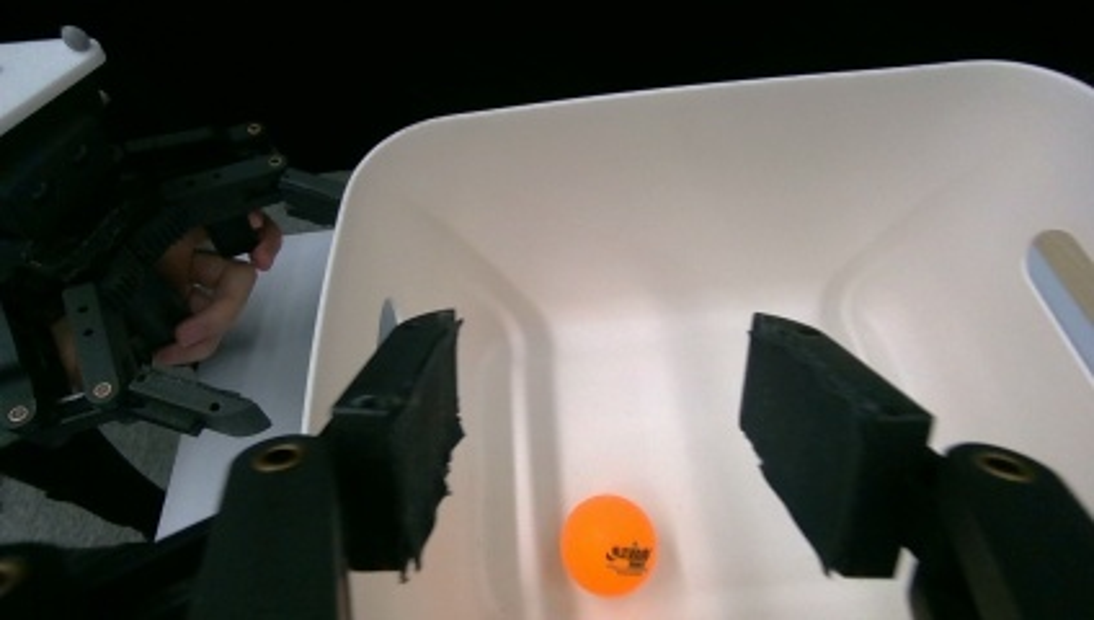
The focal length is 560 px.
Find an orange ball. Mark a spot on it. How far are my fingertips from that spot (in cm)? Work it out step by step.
Where the fingertips would meet: pixel (590, 342), depth ≈ 11.2 cm
Orange ball: pixel (610, 543), depth ≈ 23.7 cm
Ahead = object depth - fingertip depth = 23.7 - 11.2 = 12.5 cm
Right of the fingertips ≈ 1.8 cm
Down from the fingertips ≈ 9.3 cm
Straight-line distance = √(ahead² + right² + down²) = √(12.5² + 1.8² + 9.3²) = 15.7 cm
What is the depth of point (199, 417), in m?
0.189
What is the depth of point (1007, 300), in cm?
23.1
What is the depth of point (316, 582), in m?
0.050
